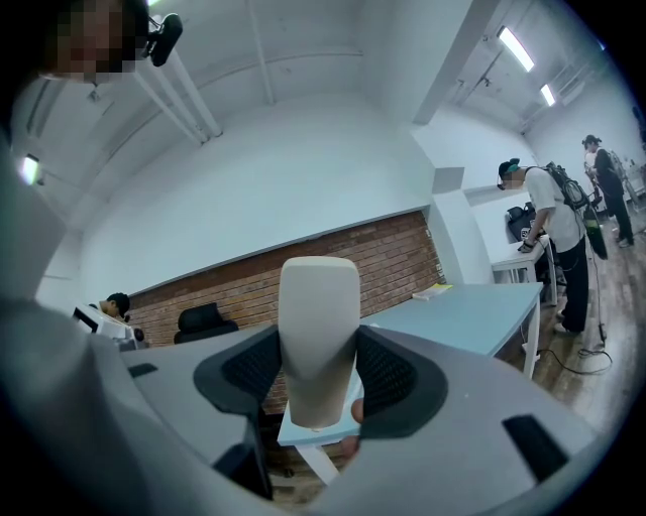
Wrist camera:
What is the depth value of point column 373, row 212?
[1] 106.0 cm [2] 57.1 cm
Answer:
1
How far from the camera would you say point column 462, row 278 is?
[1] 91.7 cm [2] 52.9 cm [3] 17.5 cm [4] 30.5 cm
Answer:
1
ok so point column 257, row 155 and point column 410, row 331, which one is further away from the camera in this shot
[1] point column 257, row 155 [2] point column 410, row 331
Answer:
1
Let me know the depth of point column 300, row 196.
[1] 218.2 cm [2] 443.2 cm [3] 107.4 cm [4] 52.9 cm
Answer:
3
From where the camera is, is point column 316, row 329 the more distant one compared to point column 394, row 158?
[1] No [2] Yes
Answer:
1
